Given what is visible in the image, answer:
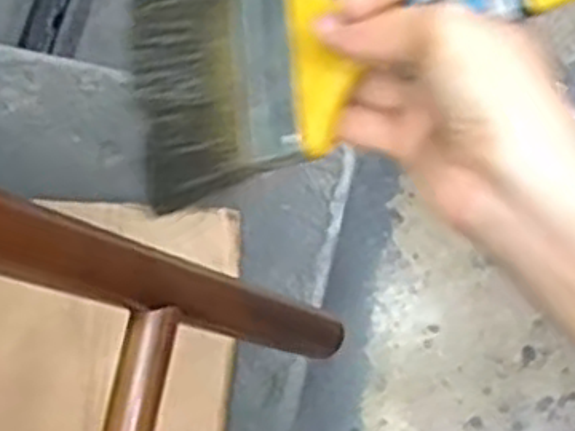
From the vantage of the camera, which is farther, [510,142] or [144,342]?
[144,342]

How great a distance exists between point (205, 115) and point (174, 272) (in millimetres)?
172

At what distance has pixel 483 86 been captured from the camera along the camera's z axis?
0.359m

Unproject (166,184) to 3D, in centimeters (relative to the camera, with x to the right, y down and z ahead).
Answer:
(-5.6, -1.4, 45.6)

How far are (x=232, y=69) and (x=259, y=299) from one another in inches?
9.82

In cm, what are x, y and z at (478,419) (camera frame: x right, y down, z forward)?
(27.2, 29.0, 136.1)

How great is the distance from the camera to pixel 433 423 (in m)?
1.362

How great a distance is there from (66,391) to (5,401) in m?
0.061

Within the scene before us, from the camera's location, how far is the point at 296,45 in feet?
1.418

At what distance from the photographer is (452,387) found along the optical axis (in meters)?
1.375

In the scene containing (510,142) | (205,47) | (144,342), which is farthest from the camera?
(144,342)

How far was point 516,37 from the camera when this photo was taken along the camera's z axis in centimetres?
37.6

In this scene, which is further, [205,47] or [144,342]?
[144,342]

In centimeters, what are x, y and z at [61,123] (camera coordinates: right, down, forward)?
(-24.0, -9.8, 105.8)

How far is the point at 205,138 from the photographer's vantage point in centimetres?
45.0

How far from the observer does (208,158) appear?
17.69 inches

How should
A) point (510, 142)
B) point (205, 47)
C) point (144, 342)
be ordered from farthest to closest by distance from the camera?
1. point (144, 342)
2. point (205, 47)
3. point (510, 142)

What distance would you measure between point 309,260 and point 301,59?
0.606 m

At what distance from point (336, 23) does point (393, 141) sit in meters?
0.057

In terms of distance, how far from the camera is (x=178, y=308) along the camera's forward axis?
60.1cm

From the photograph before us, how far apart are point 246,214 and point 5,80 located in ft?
1.006

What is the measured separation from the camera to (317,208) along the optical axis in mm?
1032
